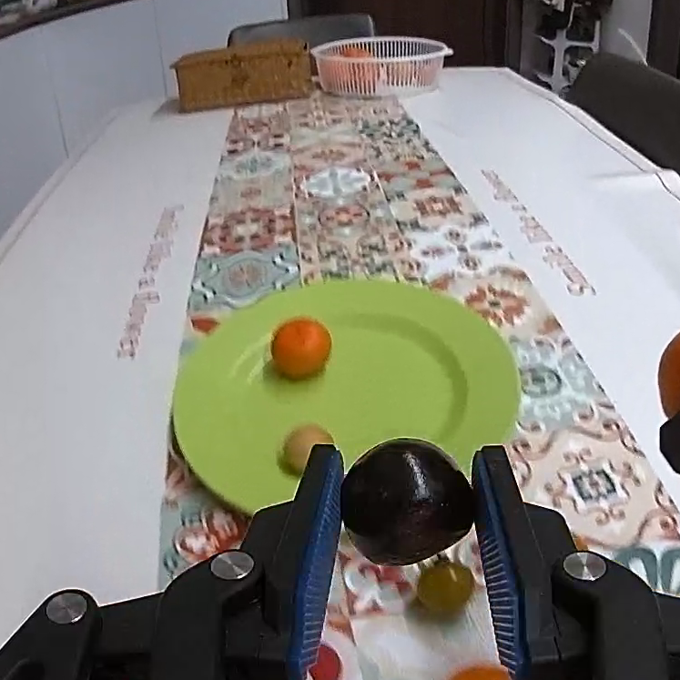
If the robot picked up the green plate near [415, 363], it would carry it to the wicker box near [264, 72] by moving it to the left in the frame.
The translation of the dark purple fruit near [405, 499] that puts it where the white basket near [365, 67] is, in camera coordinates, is 7 cm left, 47 cm up and 80 cm forward.
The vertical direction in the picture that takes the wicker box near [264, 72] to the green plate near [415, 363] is down.
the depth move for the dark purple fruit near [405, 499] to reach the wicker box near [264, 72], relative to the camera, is farther
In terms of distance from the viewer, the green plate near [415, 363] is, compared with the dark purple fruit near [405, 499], farther.
